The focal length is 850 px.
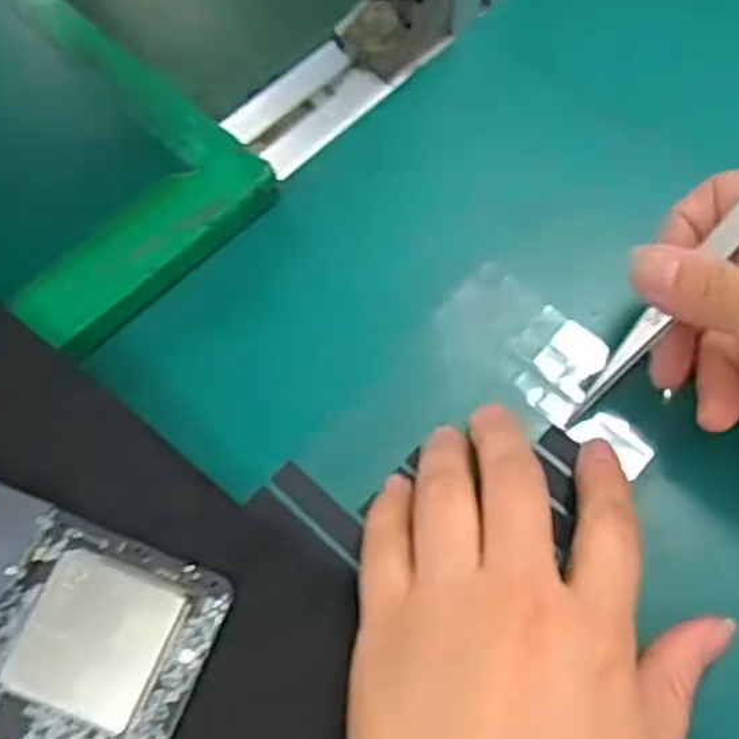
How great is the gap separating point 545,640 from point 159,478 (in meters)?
0.137

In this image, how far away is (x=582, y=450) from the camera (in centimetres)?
29.2

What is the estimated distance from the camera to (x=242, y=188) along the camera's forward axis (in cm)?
33.0

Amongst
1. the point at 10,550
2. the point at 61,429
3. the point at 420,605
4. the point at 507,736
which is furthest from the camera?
the point at 61,429

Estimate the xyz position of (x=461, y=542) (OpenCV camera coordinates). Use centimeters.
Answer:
(2.6, 4.9, 24.4)

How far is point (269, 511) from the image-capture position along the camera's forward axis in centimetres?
28.7

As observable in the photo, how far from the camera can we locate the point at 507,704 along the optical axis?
21.2 cm

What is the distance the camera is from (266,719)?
0.260 m

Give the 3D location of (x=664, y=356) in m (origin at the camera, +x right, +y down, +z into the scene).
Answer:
(0.101, -0.004, 0.287)

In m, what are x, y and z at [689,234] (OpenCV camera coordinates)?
(0.107, -0.045, 0.278)

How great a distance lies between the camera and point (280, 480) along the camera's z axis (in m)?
0.300

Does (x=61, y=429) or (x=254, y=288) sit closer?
(x=61, y=429)

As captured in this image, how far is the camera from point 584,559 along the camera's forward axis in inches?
9.73

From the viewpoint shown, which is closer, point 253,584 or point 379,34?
point 253,584

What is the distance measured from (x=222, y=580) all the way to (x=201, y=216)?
13.8 cm

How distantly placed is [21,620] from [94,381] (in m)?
0.082

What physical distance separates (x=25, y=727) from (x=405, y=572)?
0.117 m

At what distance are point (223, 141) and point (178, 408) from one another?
0.353 ft

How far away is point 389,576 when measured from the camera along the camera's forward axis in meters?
0.248

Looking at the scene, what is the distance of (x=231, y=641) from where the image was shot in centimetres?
26.5

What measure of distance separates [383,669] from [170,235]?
0.181 m

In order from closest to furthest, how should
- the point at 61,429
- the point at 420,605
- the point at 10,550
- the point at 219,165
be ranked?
1. the point at 420,605
2. the point at 10,550
3. the point at 61,429
4. the point at 219,165

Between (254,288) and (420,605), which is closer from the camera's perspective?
(420,605)
